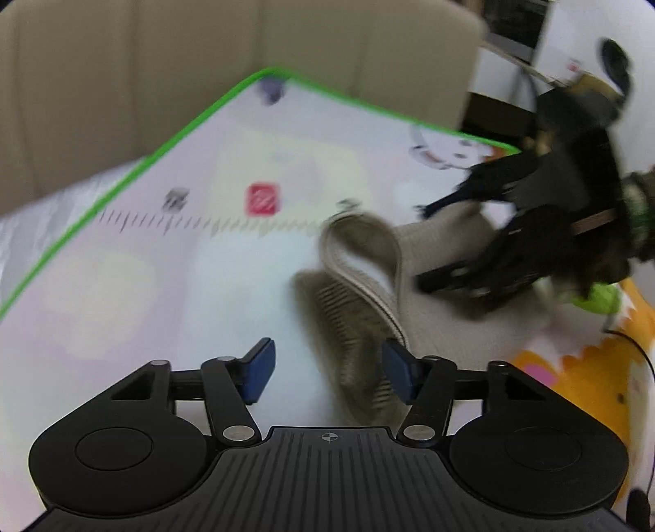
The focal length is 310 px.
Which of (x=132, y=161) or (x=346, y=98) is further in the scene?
(x=346, y=98)

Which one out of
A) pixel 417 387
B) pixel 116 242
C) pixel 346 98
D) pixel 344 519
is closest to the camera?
pixel 344 519

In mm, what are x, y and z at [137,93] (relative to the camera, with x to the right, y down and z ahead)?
(-257, -234, 303)

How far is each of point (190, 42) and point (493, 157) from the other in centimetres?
58.1

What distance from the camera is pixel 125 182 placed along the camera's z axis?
29.3 cm

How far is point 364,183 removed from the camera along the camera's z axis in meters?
0.382

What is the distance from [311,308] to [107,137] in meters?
0.373

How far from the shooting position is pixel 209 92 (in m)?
0.357

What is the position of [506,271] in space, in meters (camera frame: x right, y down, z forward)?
(0.128, 0.003, 0.192)

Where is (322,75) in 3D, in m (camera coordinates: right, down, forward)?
(-0.009, -0.308, 0.422)

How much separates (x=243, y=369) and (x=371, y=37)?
0.526 metres

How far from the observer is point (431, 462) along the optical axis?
49 mm

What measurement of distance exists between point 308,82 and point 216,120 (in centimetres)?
16.2

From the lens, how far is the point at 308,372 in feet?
0.675

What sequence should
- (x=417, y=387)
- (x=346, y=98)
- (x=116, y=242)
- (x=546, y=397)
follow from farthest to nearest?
(x=346, y=98) > (x=116, y=242) > (x=417, y=387) > (x=546, y=397)

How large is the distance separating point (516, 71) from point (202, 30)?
94.4 cm

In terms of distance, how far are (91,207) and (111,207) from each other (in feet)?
0.099

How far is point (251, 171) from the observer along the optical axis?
355 mm

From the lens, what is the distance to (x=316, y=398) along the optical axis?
0.193 metres

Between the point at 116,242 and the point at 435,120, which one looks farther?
the point at 435,120

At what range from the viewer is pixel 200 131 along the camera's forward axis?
1.152 feet

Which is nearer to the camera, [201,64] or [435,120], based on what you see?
[201,64]

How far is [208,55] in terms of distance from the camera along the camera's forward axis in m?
0.319
